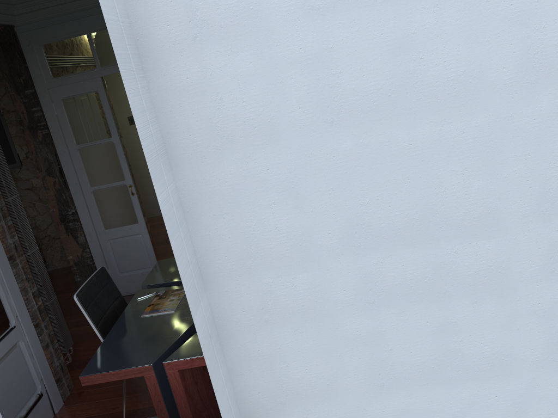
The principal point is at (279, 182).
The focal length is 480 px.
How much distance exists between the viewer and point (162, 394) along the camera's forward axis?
250 cm

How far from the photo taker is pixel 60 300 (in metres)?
5.25

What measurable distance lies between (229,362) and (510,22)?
1.51 m

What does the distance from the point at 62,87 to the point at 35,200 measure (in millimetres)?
2235

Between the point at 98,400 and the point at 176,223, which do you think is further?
the point at 98,400

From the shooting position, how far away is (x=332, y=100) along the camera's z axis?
155 centimetres

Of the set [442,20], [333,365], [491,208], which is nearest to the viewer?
[442,20]

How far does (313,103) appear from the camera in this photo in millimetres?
1556

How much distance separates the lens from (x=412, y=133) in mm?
1568

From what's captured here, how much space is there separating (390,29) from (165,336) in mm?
2047

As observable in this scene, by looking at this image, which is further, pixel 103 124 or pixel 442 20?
pixel 103 124

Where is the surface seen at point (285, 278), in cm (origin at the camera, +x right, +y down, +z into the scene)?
(2, 35, 172)

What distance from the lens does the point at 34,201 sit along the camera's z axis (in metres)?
6.10

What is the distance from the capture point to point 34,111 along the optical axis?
14.9 feet

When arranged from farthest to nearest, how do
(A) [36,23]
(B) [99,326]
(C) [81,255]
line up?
(C) [81,255] > (A) [36,23] > (B) [99,326]

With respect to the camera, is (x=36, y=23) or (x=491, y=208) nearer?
(x=491, y=208)

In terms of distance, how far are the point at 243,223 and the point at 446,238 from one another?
0.70 meters

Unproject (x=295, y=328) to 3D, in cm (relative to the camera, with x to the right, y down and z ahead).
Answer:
(6, 54, 177)

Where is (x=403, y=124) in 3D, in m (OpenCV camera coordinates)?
(0.40, -0.19, 1.56)

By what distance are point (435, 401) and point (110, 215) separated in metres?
3.76

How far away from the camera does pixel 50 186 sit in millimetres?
4735

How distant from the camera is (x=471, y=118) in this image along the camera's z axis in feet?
5.08

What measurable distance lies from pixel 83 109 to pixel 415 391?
3.87 meters
